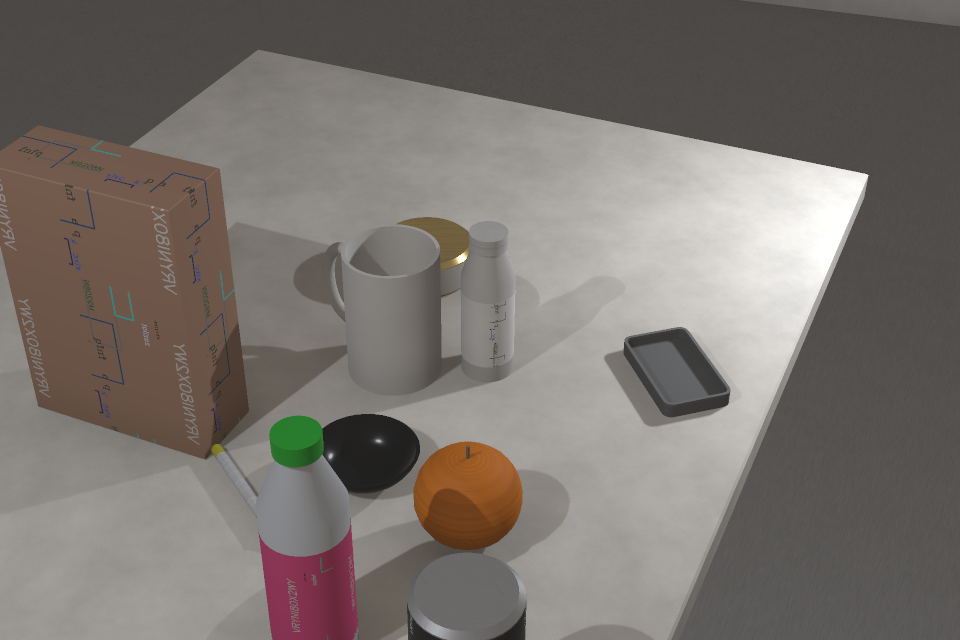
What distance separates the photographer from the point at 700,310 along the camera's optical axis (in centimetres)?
118.8

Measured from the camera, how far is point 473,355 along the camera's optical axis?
1.095 m

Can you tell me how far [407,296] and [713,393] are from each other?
10.05 inches

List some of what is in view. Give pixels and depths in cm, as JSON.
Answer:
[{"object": "bottle", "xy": [487, 304], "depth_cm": 106.2}, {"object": "box", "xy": [123, 288], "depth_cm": 96.2}]

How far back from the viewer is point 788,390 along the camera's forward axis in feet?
7.641

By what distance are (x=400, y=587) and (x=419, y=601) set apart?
17.5 cm

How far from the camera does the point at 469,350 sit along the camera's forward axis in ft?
3.592

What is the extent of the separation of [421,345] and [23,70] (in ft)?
8.309

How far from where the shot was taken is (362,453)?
103.1cm

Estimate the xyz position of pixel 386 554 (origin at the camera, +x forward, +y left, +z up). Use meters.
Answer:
(0.953, 0.064, -0.161)

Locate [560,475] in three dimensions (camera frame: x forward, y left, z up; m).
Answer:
(1.018, -0.059, -0.114)

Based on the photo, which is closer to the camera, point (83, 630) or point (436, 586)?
point (436, 586)

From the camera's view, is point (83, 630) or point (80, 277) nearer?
point (83, 630)

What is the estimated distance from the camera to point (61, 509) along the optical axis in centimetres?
98.7

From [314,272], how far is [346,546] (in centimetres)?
45.0

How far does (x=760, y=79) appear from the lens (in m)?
3.277

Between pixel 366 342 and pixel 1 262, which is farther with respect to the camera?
pixel 1 262

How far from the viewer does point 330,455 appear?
102.2cm
